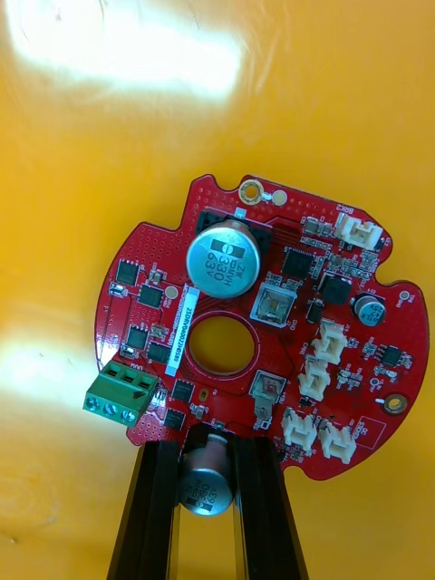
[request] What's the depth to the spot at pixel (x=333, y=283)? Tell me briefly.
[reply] In camera coordinates, the spot at pixel (x=333, y=283) has a depth of 91 mm.
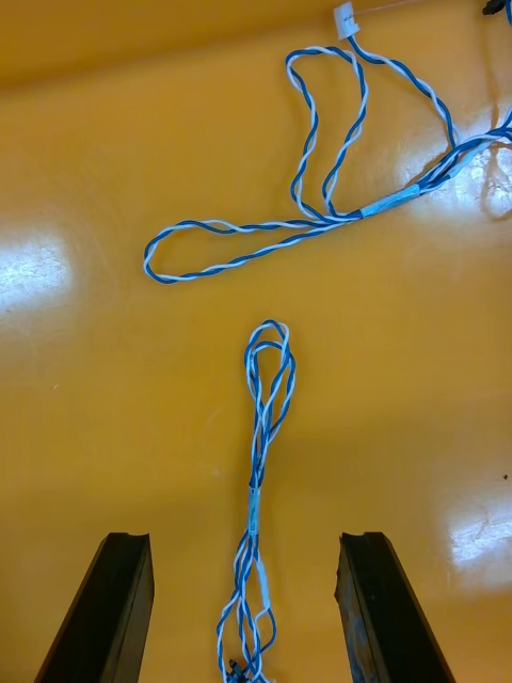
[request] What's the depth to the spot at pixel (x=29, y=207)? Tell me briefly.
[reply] In camera coordinates, the spot at pixel (x=29, y=207) has a depth of 141 mm.
